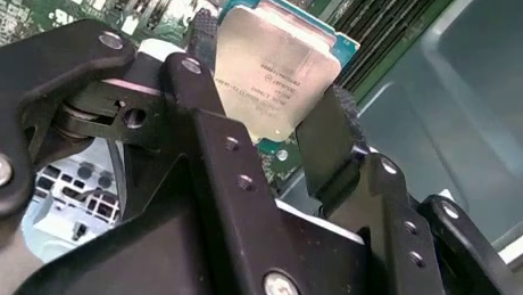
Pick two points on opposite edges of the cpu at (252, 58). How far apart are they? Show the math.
Actual size ~ 4.0 cm
Opposite edges: (217, 37), (318, 98)
Size in pixels = sqrt((318 - 217)**2 + (98 - 37)**2) = 118 px
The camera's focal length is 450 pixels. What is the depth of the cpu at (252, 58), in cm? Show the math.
Distance = focal length * actual size / size in pixels = 450 * 4.0 / 118 = 15.3 cm
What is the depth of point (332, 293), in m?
0.075
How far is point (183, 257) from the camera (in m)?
0.067
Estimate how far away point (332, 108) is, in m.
0.145
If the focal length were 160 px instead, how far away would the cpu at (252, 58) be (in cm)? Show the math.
Distance = focal length * actual size / size in pixels = 160 * 4.0 / 118 = 5.4 cm
